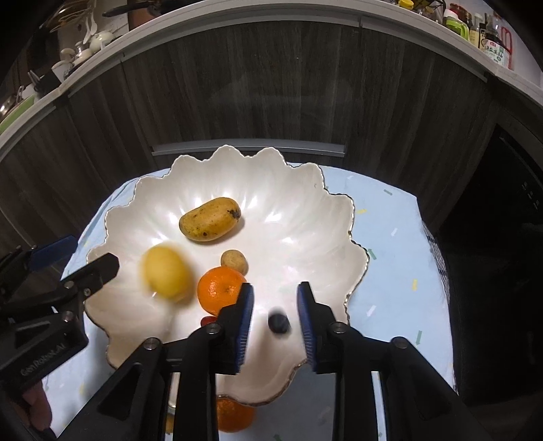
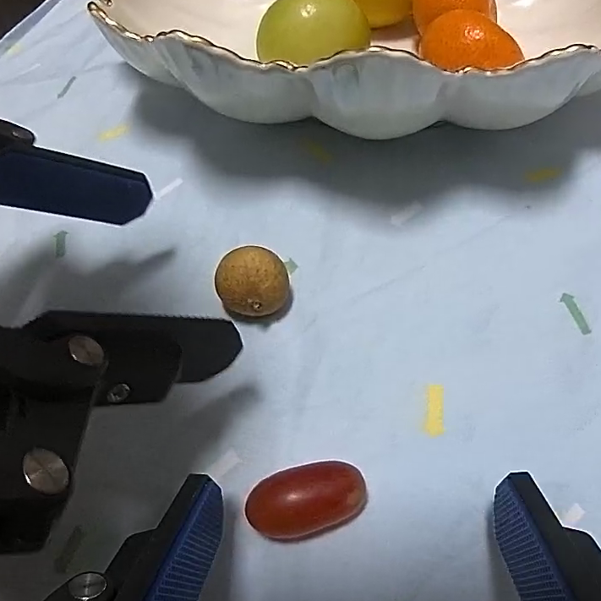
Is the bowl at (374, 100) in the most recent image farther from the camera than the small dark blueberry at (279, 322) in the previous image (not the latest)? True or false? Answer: False.
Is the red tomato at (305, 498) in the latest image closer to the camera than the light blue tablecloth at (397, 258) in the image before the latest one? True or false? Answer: True.
